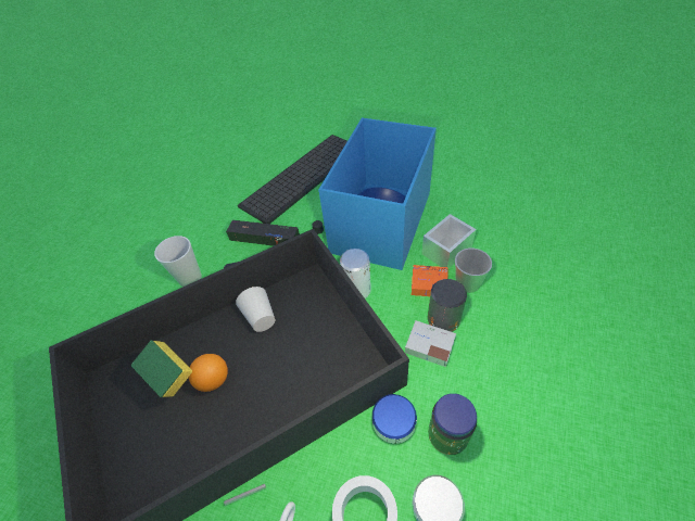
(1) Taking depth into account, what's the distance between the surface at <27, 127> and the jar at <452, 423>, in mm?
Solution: 1890 mm
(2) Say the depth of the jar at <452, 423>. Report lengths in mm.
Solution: 695 mm
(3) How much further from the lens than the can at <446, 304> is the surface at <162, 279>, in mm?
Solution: 242 mm
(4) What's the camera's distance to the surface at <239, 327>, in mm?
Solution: 978 mm
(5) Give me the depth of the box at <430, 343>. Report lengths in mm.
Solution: 889 mm
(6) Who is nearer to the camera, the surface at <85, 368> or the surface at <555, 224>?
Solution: the surface at <85, 368>
